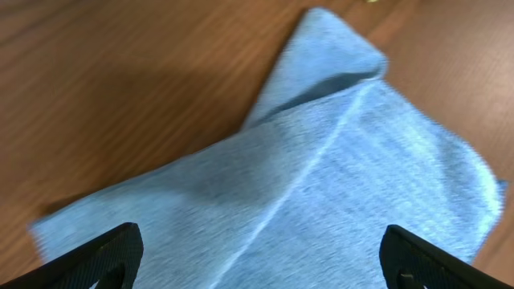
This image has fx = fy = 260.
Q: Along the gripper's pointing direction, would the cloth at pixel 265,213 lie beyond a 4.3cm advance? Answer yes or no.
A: Yes
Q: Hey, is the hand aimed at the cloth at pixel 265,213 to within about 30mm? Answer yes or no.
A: No
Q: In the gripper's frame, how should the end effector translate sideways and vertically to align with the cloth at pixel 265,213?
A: Right by 0.5cm, down by 5.5cm
